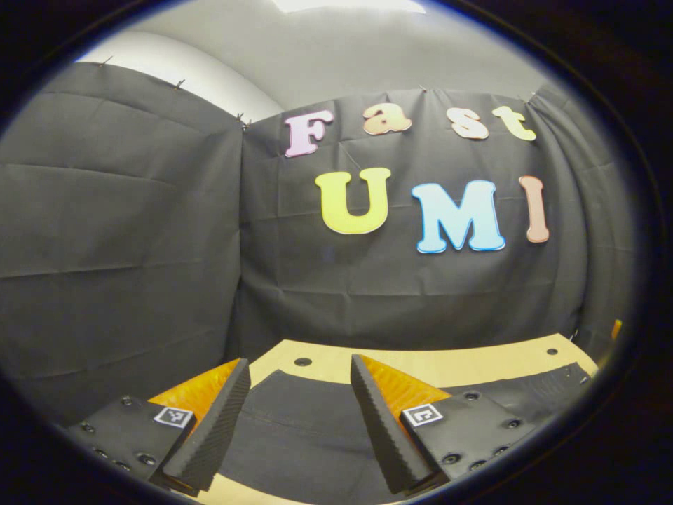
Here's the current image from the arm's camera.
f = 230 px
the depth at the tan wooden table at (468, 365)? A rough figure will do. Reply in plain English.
Close to 21 inches.

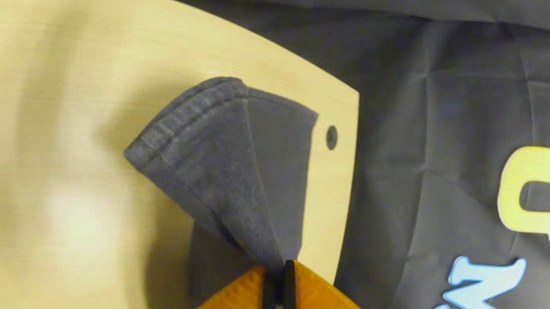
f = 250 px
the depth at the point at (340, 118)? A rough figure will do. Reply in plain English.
Close to 25 inches.

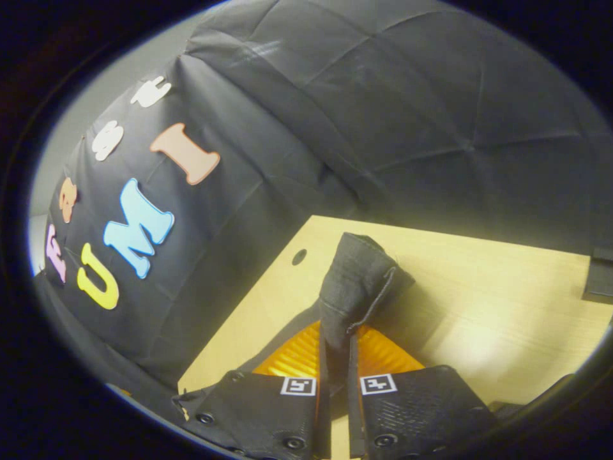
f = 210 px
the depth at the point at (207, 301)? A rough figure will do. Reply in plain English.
Close to 29 inches.

